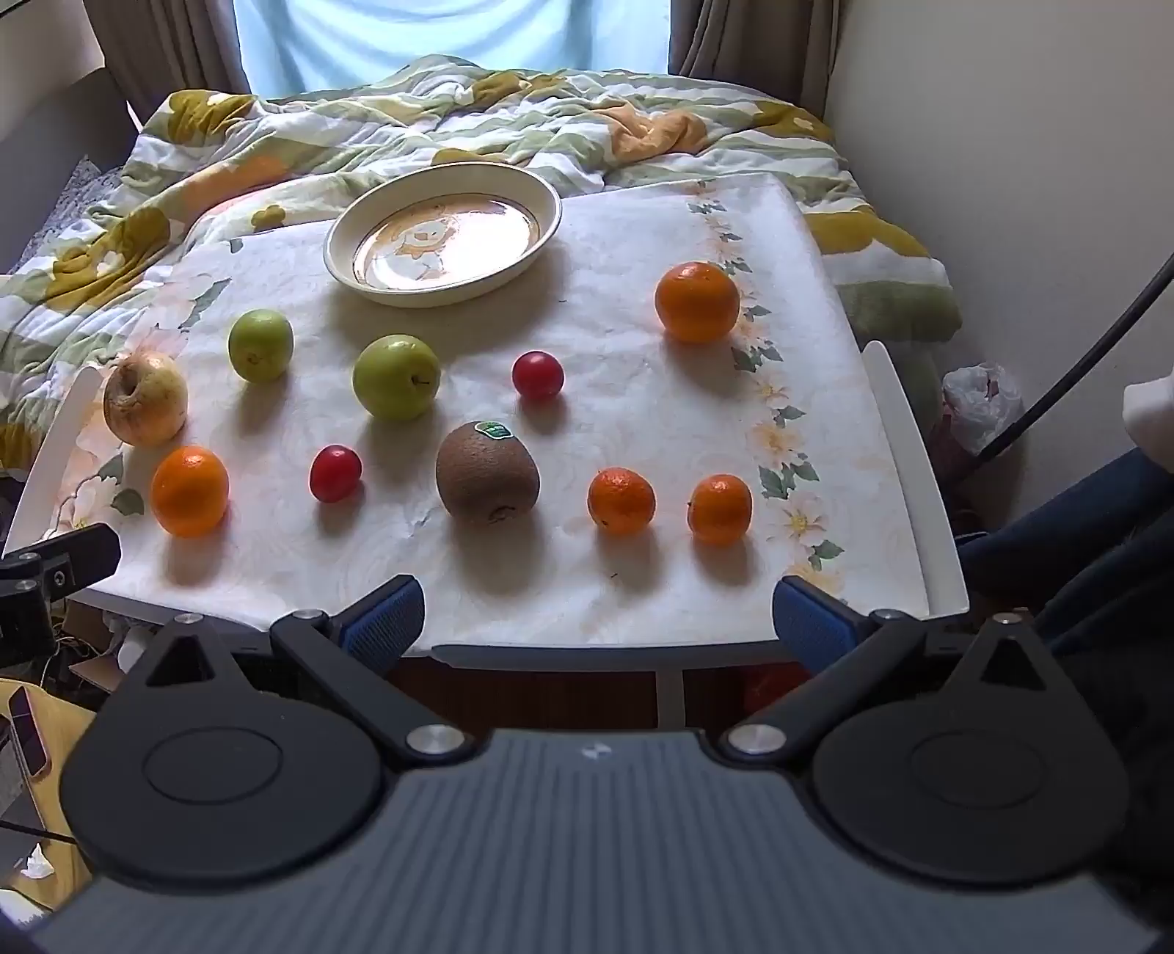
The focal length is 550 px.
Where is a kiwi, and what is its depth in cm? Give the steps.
Position in the image: (486, 475)
Opposite edges: (437, 487), (530, 456)
Size in the image = √((530 − 437)² + (487 − 456)²) = 98 px
Physical size ≈ 5.1 cm
Distance = focal length × physical size ÷ size in the image = 550 × 5.1 ÷ 98 = 28.6 cm
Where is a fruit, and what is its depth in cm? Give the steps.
Position in the image: (698, 299)
Opposite edges: (654, 302), (739, 302)
Size in the image = 739 − 654 = 85 px
Physical size ≈ 5.5 cm
Distance = focal length × physical size ÷ size in the image = 550 × 5.5 ÷ 85 = 35.6 cm
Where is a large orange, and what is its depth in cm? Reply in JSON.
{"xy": [189, 485], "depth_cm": 25.3}
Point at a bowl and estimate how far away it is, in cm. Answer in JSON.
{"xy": [450, 233], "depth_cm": 42.5}
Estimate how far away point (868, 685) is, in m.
0.065
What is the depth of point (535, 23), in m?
1.183
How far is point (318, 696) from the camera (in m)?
0.066
